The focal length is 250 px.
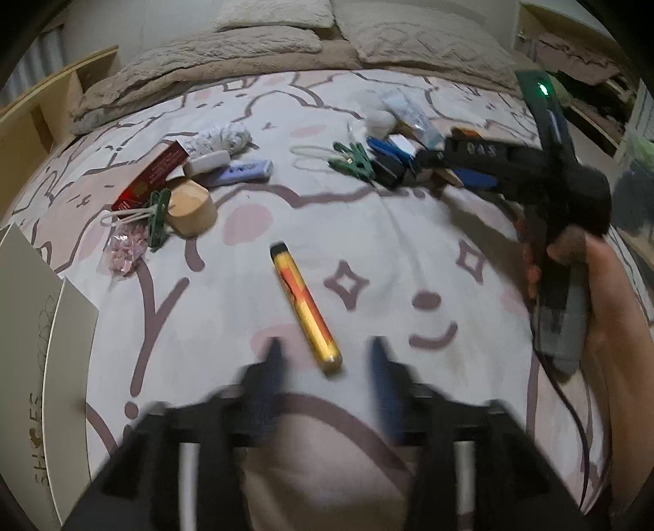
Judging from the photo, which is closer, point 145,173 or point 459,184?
point 145,173

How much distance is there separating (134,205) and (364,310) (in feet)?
0.71

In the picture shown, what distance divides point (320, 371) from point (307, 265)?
7.0 cm

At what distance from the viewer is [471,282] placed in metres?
0.16

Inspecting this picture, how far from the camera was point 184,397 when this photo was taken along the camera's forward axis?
0.389 feet

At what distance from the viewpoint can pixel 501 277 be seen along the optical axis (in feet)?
0.52

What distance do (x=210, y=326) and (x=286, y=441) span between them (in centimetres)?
8.2

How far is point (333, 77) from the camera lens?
0.42 m

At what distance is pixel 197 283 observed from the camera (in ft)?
0.53

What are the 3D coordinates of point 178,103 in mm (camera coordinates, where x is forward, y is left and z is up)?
(406, 342, 415)

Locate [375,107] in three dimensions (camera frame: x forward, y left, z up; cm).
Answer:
(26.1, -6.5, 22.1)

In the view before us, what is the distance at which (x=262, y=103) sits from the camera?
33.9 cm

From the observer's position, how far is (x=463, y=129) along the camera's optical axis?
0.872ft

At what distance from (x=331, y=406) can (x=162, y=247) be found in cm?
18.4

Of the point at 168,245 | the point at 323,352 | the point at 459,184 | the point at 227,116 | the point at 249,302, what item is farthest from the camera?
the point at 227,116

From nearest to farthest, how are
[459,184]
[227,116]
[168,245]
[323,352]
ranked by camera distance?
1. [323,352]
2. [168,245]
3. [459,184]
4. [227,116]

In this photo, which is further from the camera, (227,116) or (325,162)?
(227,116)

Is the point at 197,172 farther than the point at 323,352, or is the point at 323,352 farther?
the point at 197,172

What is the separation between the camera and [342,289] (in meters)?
0.15

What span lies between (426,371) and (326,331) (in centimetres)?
6.1

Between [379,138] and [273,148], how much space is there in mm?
125

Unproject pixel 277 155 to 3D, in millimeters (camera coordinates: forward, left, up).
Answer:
(240, 50, 133)

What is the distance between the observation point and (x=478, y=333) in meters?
0.14

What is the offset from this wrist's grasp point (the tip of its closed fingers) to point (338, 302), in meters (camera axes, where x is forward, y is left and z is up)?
(0.019, -0.009, 0.021)

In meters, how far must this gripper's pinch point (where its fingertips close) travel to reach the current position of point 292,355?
0.02

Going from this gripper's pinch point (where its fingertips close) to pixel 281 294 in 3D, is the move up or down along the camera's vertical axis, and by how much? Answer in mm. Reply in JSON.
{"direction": "up", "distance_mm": 26}

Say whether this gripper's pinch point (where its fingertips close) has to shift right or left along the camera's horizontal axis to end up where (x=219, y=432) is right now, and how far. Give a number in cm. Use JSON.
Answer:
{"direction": "left", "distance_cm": 2.9}
